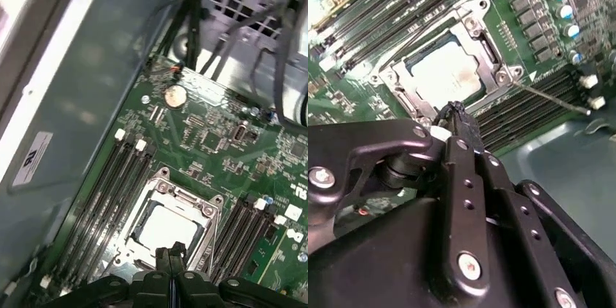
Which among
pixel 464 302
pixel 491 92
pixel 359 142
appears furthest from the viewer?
pixel 491 92

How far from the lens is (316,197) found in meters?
0.066

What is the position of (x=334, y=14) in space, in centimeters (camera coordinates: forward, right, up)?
(18.6, -8.7, 9.5)

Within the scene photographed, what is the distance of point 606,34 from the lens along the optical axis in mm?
217

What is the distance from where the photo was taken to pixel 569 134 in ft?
0.820

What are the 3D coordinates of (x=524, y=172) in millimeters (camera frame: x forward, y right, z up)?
(242, 51, -15)

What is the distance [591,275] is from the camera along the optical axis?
0.097 m

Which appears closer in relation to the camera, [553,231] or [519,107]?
[553,231]

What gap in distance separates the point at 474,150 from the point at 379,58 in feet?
0.394

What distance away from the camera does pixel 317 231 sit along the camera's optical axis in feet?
0.232

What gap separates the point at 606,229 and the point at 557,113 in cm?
10.7

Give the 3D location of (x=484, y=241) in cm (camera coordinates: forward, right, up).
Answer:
(7.5, 0.5, -2.3)

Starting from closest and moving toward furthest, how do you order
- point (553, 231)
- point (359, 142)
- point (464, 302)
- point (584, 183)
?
1. point (464, 302)
2. point (359, 142)
3. point (553, 231)
4. point (584, 183)

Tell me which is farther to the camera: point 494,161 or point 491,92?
point 491,92

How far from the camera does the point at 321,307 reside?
5.0 cm

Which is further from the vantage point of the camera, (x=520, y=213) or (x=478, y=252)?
(x=520, y=213)

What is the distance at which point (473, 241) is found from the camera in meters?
0.073

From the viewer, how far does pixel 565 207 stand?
0.656 ft

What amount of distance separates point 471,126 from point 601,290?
9.2cm

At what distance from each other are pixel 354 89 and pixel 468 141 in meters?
0.133

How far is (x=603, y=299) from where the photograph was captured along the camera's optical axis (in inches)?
3.45

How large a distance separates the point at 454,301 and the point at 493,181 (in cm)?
5.8

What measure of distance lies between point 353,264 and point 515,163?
0.208 meters
